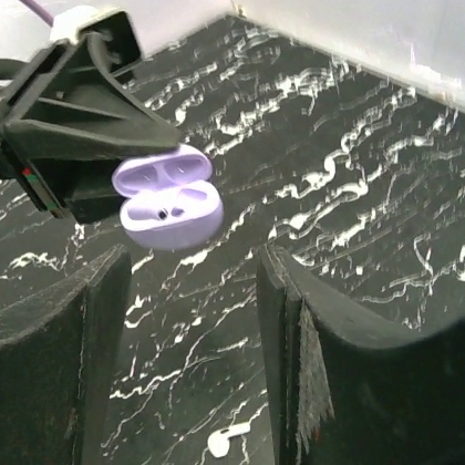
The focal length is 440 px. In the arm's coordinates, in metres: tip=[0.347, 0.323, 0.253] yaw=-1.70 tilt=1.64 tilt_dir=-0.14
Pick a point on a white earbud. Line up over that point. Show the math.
White earbud: at (219, 440)
Going straight down, the gripper lands at: (261, 442)
Error right in the image: about -0.031 m
Error up in the image: about 0.003 m
Image right, in the arm's axes = (cos(yaw), sin(yaw)) = (cos(-1.70), sin(-1.70)) = (-0.129, -0.992)
Image up, in the arm's axes = (-sin(yaw), cos(yaw)) = (0.992, -0.129)
Move = error right * image right + error up * image up = -0.031 * (-0.129, -0.992) + 0.003 * (0.992, -0.129) = (0.007, 0.030) m
Goal = tip + move = (0.347, 0.323) + (0.007, 0.030) = (0.354, 0.353) m
Distance to move = sqrt(0.007^2 + 0.030^2) = 0.031 m
Lined up before moving (within 0.02 m)? 0.031 >= 0.02, so no
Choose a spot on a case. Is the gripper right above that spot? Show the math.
Case: at (173, 209)
Going straight down, the gripper lands at: (261, 442)
Error right in the image: about -0.018 m
Error up in the image: about 0.050 m
Image right, in the arm's axes = (cos(yaw), sin(yaw)) = (cos(-1.70), sin(-1.70)) = (-0.129, -0.992)
Image up, in the arm's axes = (-sin(yaw), cos(yaw)) = (0.992, -0.129)
Move = error right * image right + error up * image up = -0.018 * (-0.129, -0.992) + 0.050 * (0.992, -0.129) = (0.052, 0.011) m
Goal = tip + move = (0.347, 0.323) + (0.052, 0.011) = (0.399, 0.334) m
Distance to move = sqrt(0.052^2 + 0.011^2) = 0.053 m
Lined up (within 0.02 m)? 0.053 >= 0.02, so no
